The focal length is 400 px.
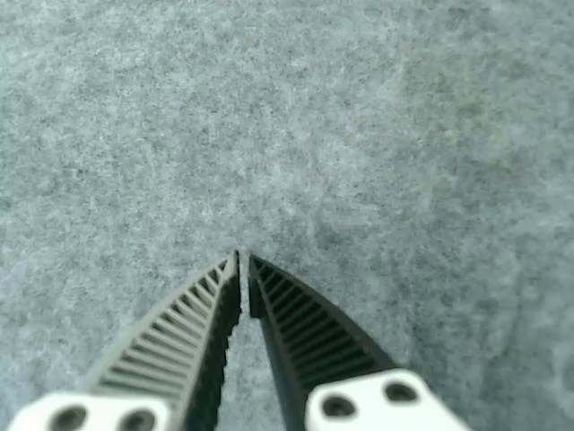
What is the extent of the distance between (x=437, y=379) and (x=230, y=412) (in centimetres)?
7.2

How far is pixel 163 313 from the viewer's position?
0.099m

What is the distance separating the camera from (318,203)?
148 mm

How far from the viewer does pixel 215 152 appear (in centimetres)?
15.5

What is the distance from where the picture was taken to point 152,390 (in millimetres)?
79

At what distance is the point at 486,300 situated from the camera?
0.138 m

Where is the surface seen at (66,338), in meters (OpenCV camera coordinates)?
(-0.083, 0.045, 0.153)

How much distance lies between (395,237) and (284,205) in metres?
0.041

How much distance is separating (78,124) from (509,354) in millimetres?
180

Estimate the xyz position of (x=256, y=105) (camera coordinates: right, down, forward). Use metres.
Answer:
(-0.012, -0.043, 0.155)

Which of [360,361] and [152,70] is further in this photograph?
[152,70]

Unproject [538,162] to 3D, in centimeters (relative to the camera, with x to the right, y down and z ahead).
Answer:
(8.7, -2.0, 14.1)

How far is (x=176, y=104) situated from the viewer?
15.9 cm

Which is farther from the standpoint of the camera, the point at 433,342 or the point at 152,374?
the point at 433,342

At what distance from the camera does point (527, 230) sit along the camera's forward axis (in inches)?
5.49

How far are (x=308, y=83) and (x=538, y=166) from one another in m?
0.087

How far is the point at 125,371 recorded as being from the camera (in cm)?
8.3

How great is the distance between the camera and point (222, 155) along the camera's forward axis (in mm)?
154

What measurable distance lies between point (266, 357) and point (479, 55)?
133 mm

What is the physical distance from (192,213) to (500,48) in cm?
12.8

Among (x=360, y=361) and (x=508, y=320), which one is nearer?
(x=360, y=361)
